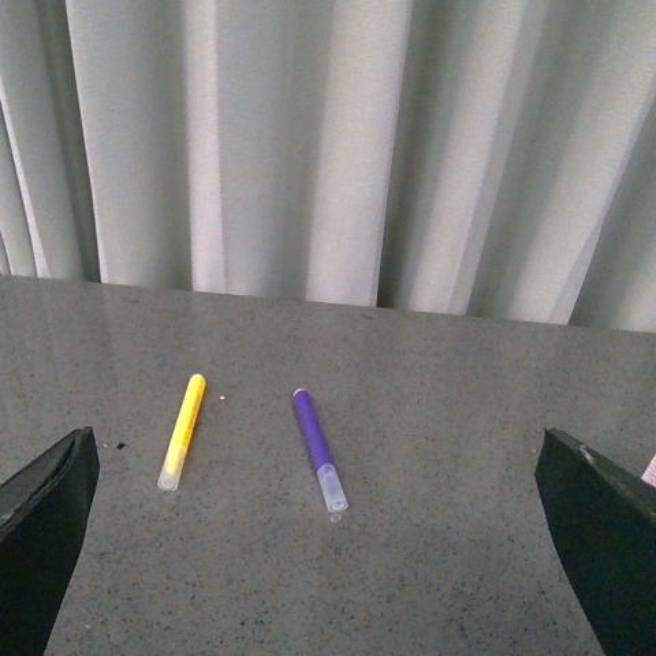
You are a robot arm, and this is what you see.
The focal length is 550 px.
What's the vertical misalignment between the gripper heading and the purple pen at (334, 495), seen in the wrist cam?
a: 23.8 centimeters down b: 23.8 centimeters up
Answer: a
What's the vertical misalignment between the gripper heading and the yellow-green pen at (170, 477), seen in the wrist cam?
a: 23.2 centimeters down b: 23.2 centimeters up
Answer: a
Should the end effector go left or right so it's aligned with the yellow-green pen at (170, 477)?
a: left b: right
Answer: a
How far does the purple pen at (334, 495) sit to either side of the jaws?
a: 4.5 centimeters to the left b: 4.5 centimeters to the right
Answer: b
